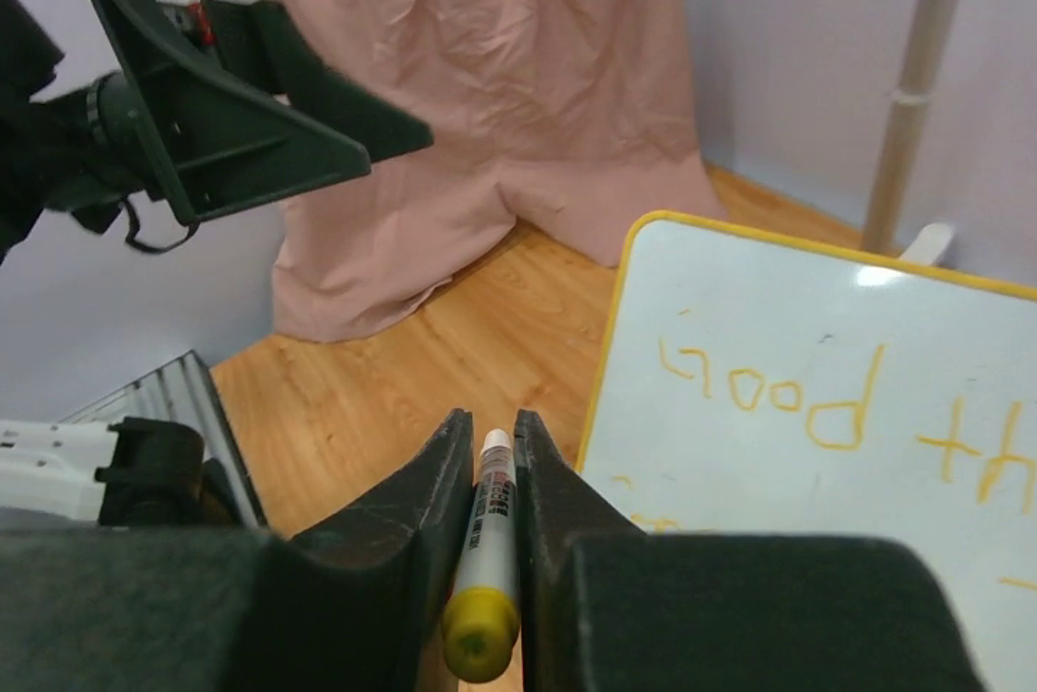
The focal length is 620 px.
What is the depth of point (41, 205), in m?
0.325
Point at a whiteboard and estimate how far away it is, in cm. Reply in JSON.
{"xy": [847, 392], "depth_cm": 34.3}
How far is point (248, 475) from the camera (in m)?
0.640
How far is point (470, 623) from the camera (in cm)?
8.1
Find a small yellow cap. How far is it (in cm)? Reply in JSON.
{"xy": [483, 613], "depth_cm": 8.1}
